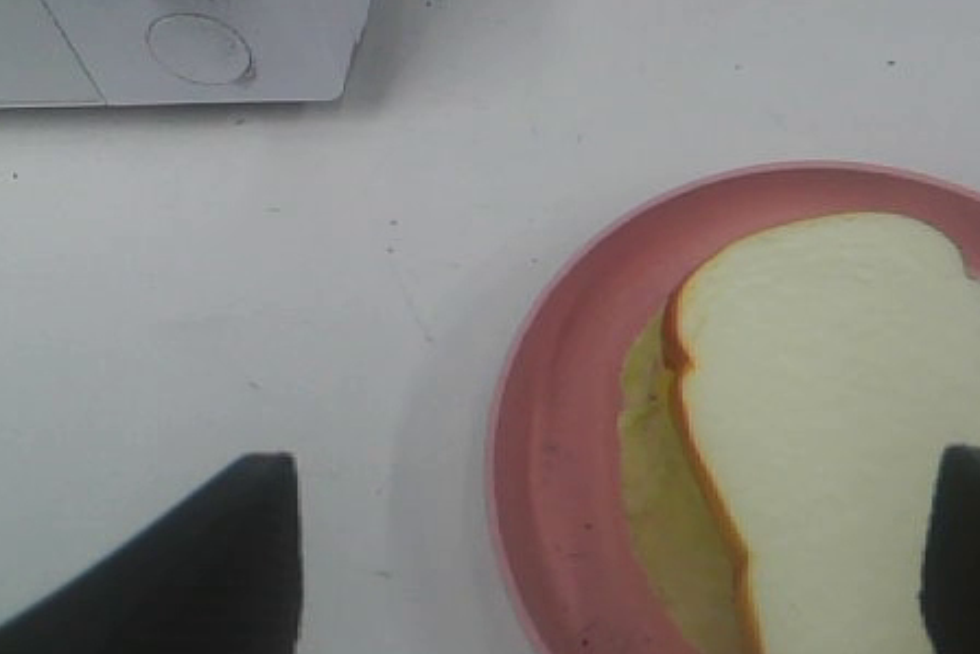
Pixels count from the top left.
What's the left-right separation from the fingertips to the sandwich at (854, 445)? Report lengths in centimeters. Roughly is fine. right by 7
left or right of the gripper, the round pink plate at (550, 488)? left
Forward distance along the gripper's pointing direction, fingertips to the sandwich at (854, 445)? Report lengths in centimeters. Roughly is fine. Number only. 15
